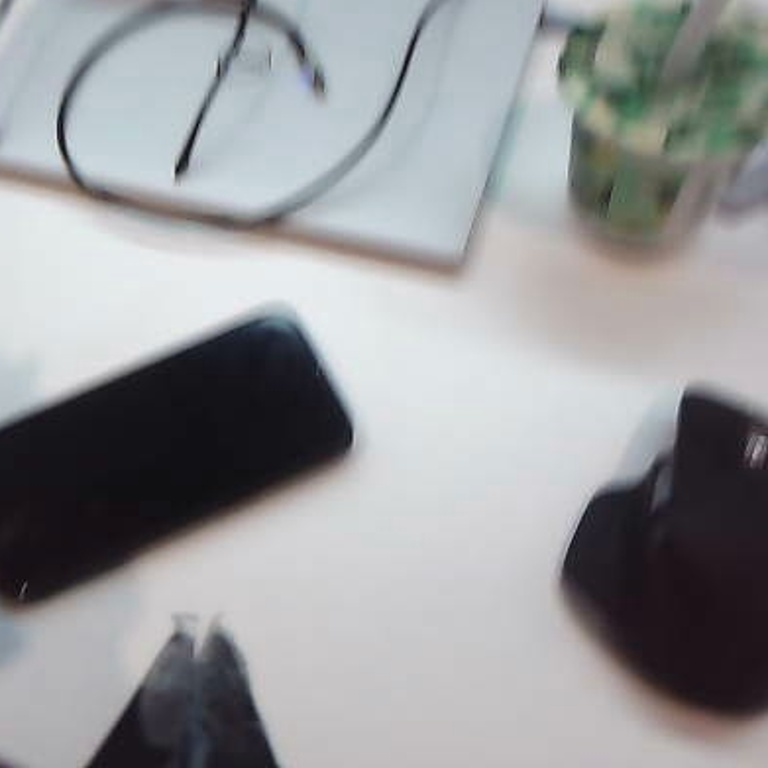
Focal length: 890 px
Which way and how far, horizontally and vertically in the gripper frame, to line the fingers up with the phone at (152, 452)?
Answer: Left 4.9 centimeters, down 17.6 centimeters.
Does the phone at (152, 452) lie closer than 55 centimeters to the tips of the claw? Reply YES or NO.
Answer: YES.
